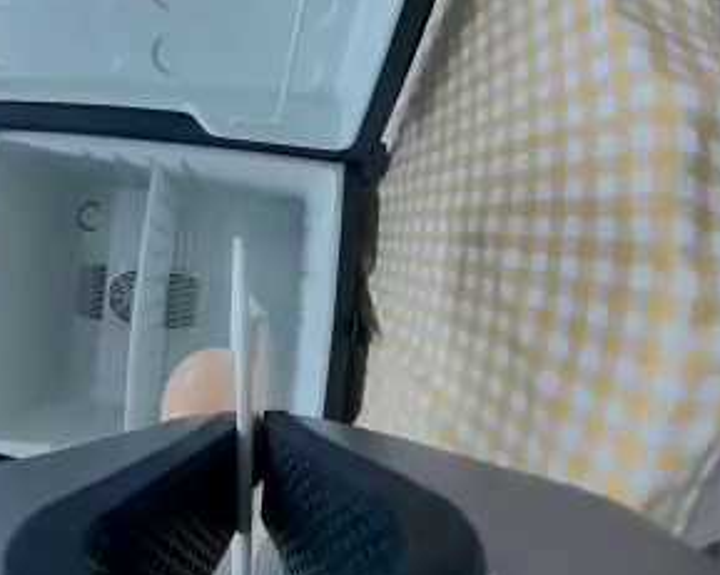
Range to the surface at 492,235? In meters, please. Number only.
0.250
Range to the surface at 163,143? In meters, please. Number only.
0.342
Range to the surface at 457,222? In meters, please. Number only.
0.288
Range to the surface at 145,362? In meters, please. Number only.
0.433
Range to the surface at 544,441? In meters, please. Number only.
0.195
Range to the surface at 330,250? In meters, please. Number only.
0.419
